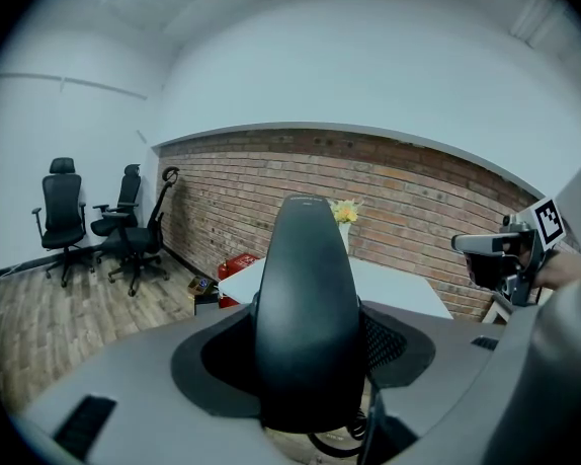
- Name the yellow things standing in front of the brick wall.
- Flowers in a vase
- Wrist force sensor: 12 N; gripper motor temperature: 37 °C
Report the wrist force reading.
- 12 N
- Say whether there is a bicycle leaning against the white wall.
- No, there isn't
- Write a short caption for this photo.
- Robot gripper's view of a brick-walled office
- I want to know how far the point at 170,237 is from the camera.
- About 173.5 centimeters
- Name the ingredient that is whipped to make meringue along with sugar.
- Egg whites
